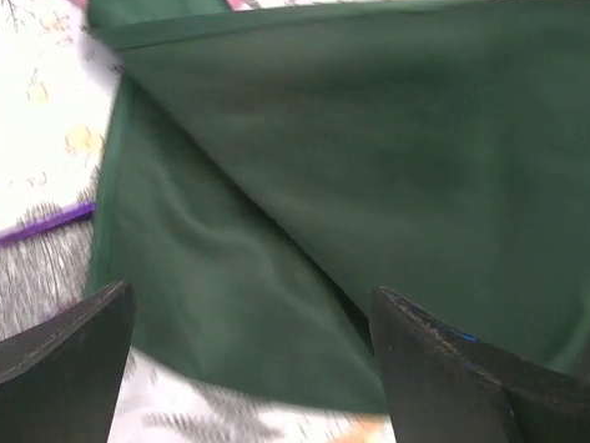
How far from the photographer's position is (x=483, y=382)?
0.080 meters

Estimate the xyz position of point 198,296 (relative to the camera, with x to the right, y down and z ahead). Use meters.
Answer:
(-0.047, 0.036, 0.233)

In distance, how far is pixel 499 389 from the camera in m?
0.075

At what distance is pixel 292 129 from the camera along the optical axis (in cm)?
22.3

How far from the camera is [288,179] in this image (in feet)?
0.755

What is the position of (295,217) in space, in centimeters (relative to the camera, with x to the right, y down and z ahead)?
(0.0, -0.2, 23.4)

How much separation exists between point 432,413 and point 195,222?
161 mm

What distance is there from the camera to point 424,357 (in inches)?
4.12

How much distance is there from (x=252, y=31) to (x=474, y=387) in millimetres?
167

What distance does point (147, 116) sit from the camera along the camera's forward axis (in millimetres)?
225

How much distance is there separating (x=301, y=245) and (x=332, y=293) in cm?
3.0

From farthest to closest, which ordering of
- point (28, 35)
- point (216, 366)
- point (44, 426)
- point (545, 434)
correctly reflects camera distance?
point (216, 366), point (28, 35), point (44, 426), point (545, 434)

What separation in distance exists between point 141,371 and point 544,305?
23.9 cm

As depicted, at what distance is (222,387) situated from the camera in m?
0.239

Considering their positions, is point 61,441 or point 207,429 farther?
point 207,429

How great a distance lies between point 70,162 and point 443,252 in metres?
0.192

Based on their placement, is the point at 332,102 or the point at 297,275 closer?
the point at 332,102

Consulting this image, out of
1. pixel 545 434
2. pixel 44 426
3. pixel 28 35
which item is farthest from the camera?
pixel 28 35

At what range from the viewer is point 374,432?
286 mm

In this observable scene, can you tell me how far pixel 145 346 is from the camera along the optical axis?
226mm

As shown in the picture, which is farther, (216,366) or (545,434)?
(216,366)

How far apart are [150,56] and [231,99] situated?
3.8 centimetres

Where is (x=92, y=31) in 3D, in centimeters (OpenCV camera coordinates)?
(-8.8, -8.2, 20.7)
